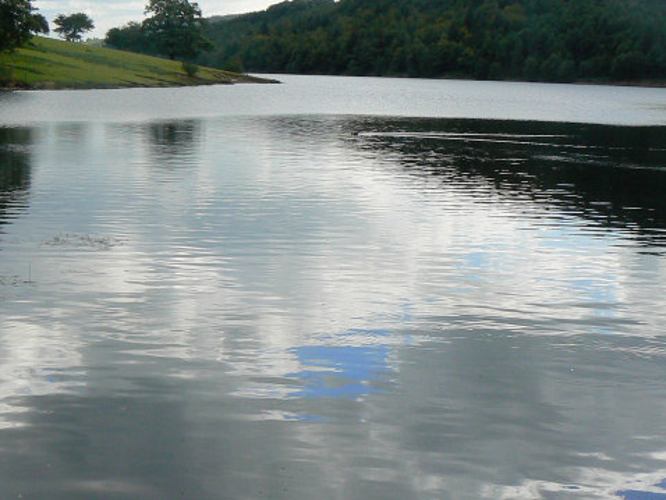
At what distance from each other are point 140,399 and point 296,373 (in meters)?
3.28

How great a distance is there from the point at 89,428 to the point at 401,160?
4945 centimetres

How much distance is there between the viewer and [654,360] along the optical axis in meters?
20.4

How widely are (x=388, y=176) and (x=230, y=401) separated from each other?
3790 cm

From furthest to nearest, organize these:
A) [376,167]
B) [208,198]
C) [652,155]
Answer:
1. [652,155]
2. [376,167]
3. [208,198]

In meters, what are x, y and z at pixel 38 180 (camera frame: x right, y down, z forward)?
(-14.67, -3.47, 47.41)

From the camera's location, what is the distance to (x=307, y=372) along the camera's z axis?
61.2 ft

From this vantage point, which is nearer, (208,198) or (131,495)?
(131,495)

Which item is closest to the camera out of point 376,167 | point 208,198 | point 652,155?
point 208,198

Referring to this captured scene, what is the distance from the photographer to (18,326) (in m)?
20.8

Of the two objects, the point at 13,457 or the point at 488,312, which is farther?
the point at 488,312

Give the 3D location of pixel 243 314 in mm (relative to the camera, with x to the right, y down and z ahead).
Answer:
(-2125, 1514, 22739)

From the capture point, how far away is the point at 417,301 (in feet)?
81.8

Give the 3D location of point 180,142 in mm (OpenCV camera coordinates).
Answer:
(-11205, -7870, 70623)

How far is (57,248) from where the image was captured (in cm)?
2997

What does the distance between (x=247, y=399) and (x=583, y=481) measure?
5852 mm

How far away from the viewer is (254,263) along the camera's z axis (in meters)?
28.8

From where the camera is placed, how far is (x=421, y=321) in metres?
22.9

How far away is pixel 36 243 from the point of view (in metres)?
30.8

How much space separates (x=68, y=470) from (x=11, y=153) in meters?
49.5

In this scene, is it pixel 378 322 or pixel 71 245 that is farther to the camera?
pixel 71 245

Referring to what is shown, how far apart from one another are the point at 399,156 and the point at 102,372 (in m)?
49.6

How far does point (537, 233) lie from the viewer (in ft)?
120
